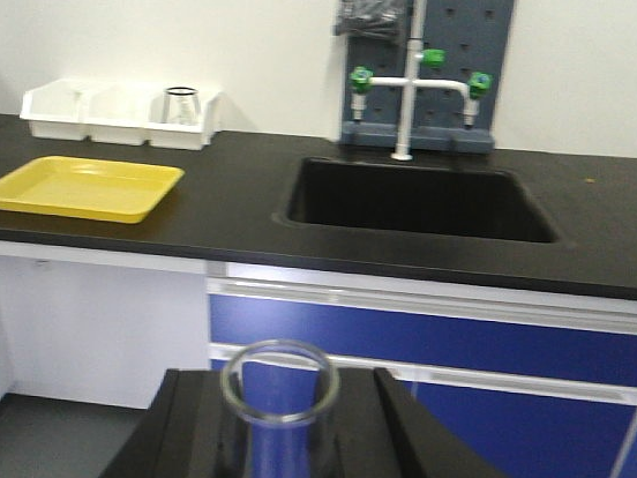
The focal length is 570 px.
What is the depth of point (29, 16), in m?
1.576
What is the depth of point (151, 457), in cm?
8.8
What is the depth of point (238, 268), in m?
1.006
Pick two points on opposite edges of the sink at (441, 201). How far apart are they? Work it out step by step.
True size ≈ 52.1 cm
Edge pixels: (292, 190), (537, 208)
Size in the image = √((537 - 292)² + (208 - 190)²) = 246 px
